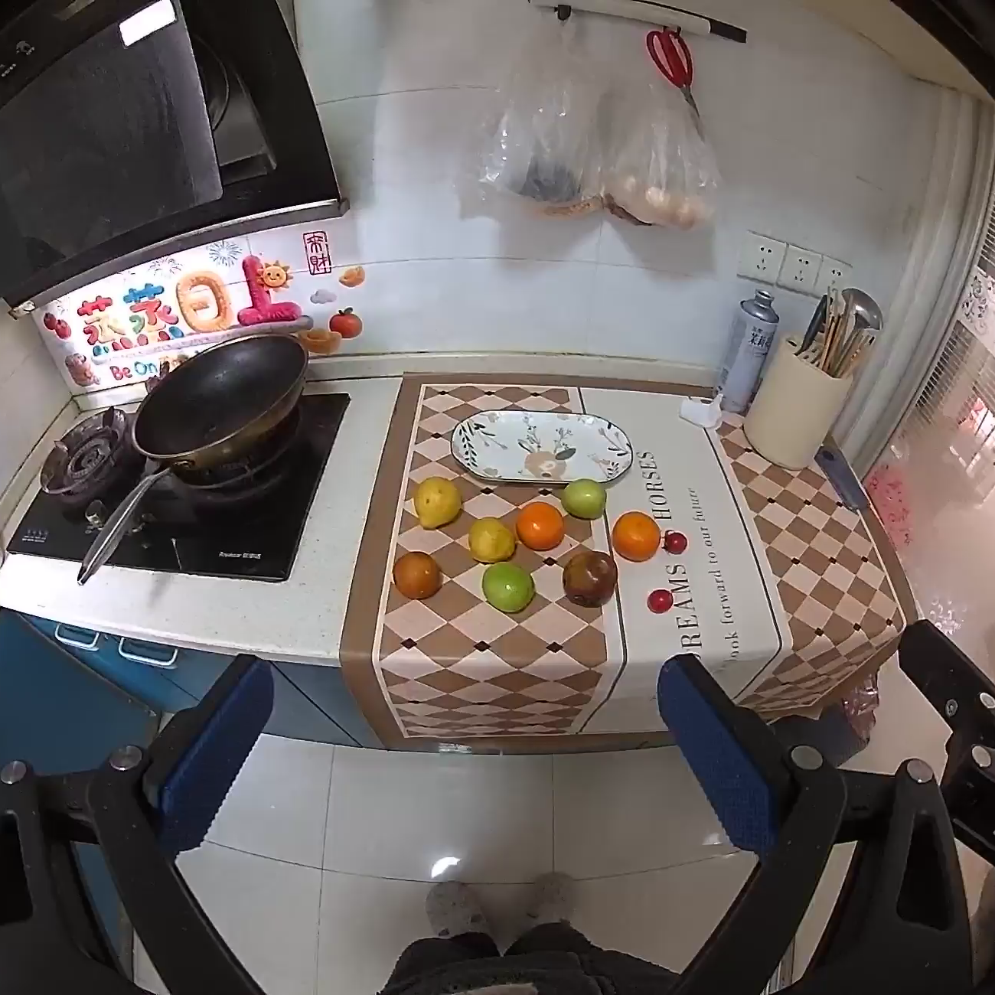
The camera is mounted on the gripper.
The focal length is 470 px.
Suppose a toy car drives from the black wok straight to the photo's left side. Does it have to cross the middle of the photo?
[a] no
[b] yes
a
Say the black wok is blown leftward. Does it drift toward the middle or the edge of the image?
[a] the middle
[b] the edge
b
